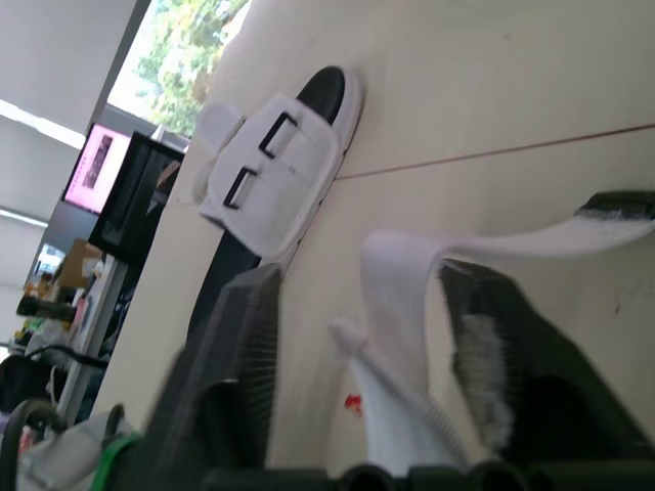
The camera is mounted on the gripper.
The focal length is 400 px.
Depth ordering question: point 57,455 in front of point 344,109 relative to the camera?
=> Yes.
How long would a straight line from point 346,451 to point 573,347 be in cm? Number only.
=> 15.8
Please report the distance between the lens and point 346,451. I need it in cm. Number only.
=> 19.9
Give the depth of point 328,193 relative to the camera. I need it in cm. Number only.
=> 29.8
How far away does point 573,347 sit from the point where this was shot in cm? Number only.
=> 7.0
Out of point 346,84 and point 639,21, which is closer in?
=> point 639,21
